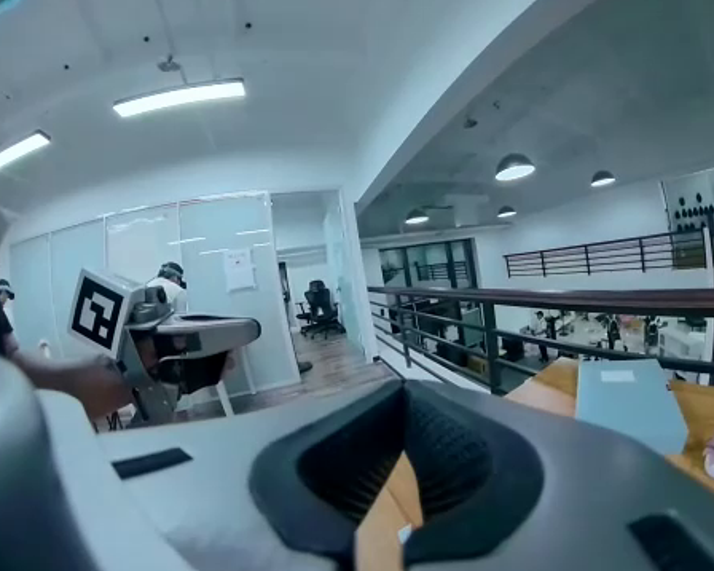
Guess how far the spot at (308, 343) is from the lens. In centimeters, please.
Roughly 462.7 centimeters.
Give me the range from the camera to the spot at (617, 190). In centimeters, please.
Roughly 311.4 centimeters.
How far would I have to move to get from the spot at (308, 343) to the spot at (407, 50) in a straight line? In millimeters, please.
Roughly 4552 millimeters.
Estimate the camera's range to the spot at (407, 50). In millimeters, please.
Roughly 1269 millimeters.
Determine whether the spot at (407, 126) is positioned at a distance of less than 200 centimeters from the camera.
Yes.
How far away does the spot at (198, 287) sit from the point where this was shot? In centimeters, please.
Roughly 260.2 centimeters.
